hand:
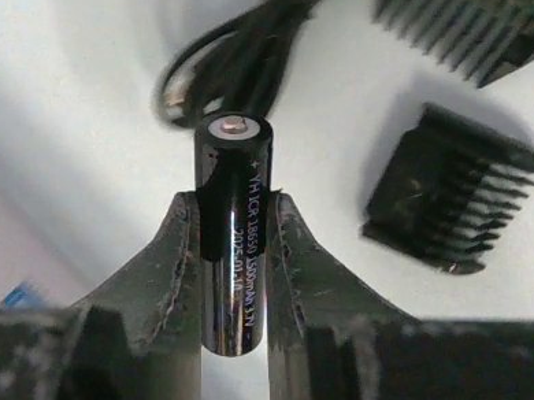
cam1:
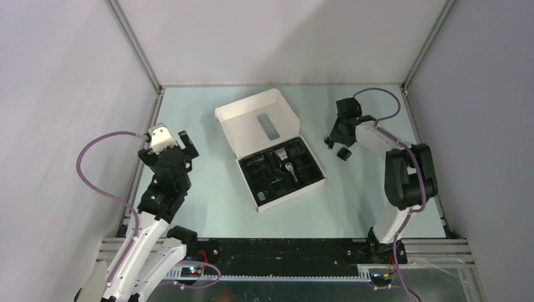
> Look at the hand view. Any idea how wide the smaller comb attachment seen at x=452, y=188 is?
~4.5 cm
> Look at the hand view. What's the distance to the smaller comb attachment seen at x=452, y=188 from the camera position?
~18.4 cm
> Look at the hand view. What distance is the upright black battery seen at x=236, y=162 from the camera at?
~12.1 cm
